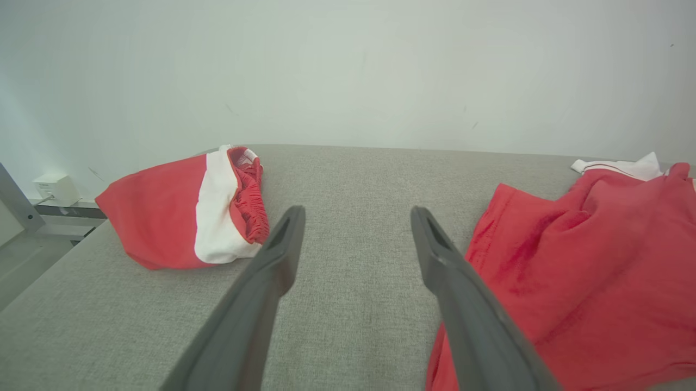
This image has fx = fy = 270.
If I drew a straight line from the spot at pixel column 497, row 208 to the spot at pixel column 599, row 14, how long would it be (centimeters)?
Approximately 57.2 centimeters.
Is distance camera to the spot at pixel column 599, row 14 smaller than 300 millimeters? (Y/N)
N
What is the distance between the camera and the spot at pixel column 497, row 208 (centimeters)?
Around 25.1 centimeters.
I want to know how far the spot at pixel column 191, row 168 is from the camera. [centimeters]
The depth is 32.1 centimeters.
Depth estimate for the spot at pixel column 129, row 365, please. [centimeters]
Estimated at 17.1 centimeters.
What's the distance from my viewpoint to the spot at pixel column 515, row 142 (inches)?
Maybe 24.7 inches.
